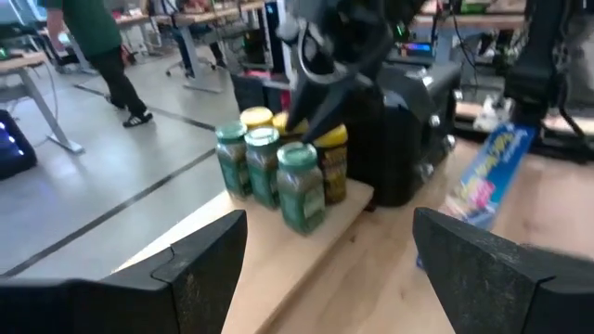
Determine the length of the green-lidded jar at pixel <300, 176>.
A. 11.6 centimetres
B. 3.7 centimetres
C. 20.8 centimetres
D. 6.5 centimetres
A.
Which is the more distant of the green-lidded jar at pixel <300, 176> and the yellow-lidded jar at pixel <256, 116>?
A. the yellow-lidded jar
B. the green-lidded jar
A.
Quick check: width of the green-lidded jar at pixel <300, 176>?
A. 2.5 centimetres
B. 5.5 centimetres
B.
